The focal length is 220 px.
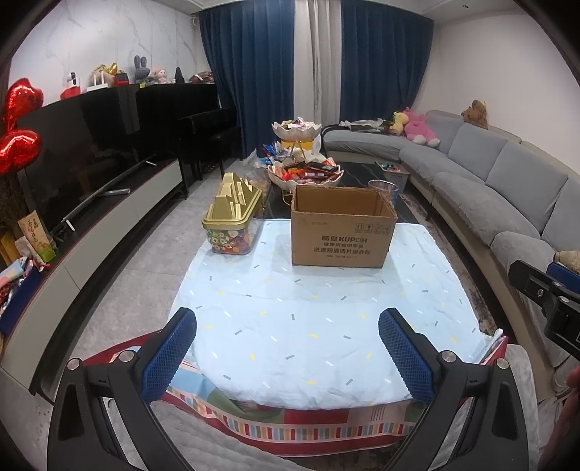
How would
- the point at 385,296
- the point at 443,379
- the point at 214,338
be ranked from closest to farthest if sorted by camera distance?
the point at 443,379 → the point at 214,338 → the point at 385,296

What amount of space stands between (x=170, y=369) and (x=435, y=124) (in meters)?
2.958

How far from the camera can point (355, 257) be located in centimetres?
51.2

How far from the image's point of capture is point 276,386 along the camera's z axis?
31.4 centimetres

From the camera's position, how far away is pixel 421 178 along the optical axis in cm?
148.0

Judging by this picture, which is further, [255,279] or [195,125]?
[195,125]

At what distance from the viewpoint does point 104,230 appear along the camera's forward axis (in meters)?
0.925

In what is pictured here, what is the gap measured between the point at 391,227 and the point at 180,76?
236.5 centimetres

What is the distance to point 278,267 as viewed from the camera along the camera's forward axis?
0.542 metres

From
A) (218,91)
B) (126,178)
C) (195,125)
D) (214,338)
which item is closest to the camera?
(214,338)

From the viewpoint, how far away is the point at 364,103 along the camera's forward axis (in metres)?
2.271

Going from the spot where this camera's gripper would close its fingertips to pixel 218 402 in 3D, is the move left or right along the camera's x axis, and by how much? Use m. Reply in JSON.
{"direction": "left", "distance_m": 0.117}

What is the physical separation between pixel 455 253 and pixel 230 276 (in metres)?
1.380

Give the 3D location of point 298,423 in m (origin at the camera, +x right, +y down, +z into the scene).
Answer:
(0.022, 0.356, 0.343)

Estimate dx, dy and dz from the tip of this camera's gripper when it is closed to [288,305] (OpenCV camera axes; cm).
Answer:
(0.2, 8.9, 32.0)

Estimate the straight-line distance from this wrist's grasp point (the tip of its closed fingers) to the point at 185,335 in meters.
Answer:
0.062

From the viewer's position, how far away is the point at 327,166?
0.792 meters

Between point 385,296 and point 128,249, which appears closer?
point 385,296

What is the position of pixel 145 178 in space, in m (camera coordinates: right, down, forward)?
(-1.000, -0.477, 1.293)

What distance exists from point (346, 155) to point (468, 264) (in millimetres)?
1464

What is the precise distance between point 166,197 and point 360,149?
1767mm

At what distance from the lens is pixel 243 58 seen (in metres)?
1.953

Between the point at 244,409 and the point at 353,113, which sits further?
the point at 353,113

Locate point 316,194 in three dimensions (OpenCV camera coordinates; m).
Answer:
(0.076, -0.136, 0.573)

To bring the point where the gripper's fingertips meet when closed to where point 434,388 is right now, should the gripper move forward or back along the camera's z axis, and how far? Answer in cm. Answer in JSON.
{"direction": "back", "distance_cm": 7.8}

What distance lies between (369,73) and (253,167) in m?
2.477

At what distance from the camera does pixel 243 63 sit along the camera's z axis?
198.8 cm
